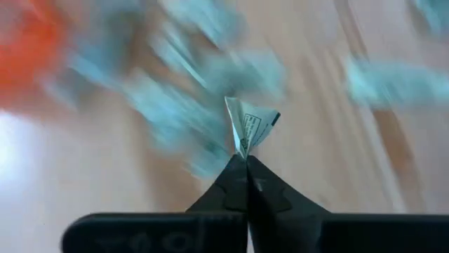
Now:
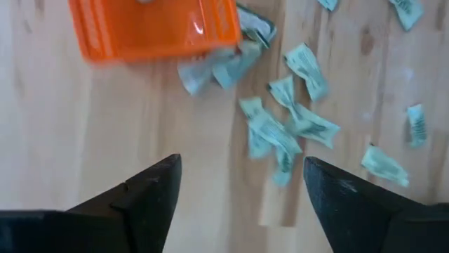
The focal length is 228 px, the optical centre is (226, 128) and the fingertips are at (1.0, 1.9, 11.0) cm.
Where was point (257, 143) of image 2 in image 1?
[163, 132]
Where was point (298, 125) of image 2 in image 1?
[206, 86]
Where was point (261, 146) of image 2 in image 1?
[167, 134]
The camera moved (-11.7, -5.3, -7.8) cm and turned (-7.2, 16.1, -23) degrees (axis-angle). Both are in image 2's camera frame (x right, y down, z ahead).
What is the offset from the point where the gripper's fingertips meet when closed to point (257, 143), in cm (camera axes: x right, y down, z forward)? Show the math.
Match in image 1: (163, 132)
Lens distortion: small
Without the rotation = (163, 132) rotated by (7.2, -16.1, 23) degrees = (97, 60)
Shift in x = 97 - 257 = -160 px
Pixels from centre = 97 - 226 = -129 px
Depth = (focal length · move right - pixels from centre · move ahead) / shift = (228 · (-11.7) - (-129) · (-7.8)) / (-160) = (-2667.6 - 1006.2) / (-160) = -3673.8 / (-160) = 23.0 cm
Right of the camera = (x - centre x) · depth / focal length = (257 - 226) · 23.0 / 228 = 3.1 cm
Down from the camera = (y - centre y) · depth / focal length = (143 - 128) · 23.0 / 228 = 1.5 cm
Offset = (right, down, depth) - fingertips = (3.1, 1.5, 23.0) - (1.0, 1.9, 11.0) = (2.1, -0.4, 12.0) cm
Is that point where the fingertips would close? no
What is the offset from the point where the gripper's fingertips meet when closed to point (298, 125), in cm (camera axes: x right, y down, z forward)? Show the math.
Match in image 1: (206, 86)
Lens distortion: small
Without the rotation = (206, 86) rotated by (7.2, -16.1, 23) degrees = (164, 34)
Shift in x = 164 - 298 = -134 px
Pixels from centre = 164 - 226 = -62 px
Depth = (focal length · move right - pixels from centre · move ahead) / shift = (228 · (-11.7) - (-62) · (-7.8)) / (-134) = (-2667.6 - 483.6) / (-134) = -3151.2 / (-134) = 23.5 cm
Right of the camera = (x - centre x) · depth / focal length = (298 - 226) · 23.5 / 228 = 7.4 cm
Down from the camera = (y - centre y) · depth / focal length = (125 - 128) · 23.5 / 228 = -0.3 cm
Offset = (right, down, depth) - fingertips = (7.4, -0.3, 23.5) - (1.0, 1.9, 11.0) = (6.4, -2.2, 12.5) cm
Is that point where the fingertips would close? no
